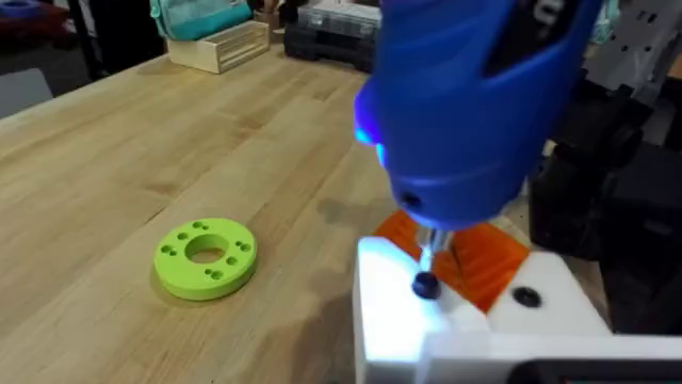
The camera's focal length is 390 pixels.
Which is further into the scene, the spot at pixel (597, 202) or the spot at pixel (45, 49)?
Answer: The spot at pixel (45, 49).
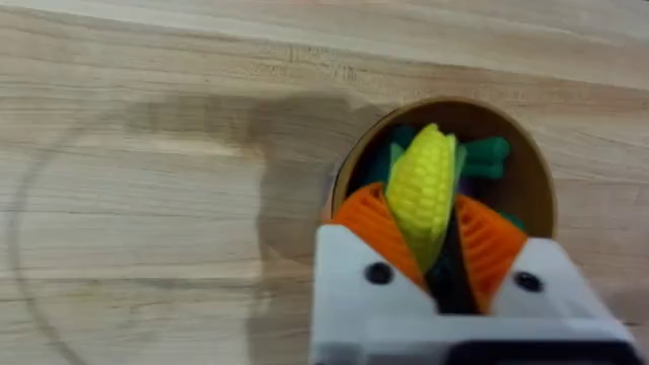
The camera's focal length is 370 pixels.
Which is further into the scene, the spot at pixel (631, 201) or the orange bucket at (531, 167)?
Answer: The spot at pixel (631, 201).
